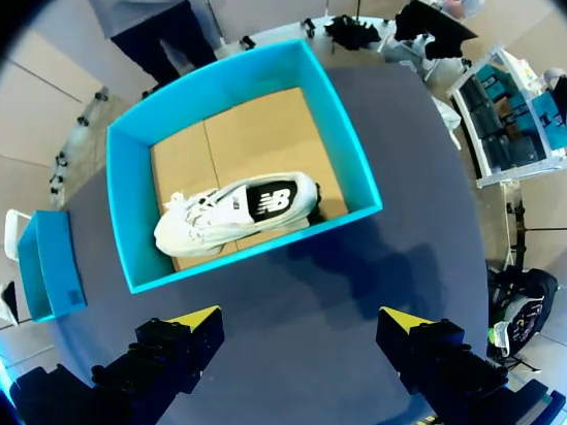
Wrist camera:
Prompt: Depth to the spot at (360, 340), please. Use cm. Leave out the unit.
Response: 35.7

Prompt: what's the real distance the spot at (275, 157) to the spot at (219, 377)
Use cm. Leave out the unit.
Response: 48.2

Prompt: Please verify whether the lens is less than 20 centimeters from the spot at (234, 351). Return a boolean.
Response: false

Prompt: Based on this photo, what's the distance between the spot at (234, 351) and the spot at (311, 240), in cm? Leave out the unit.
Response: 27.6

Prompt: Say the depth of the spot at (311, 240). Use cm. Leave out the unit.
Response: 38.1

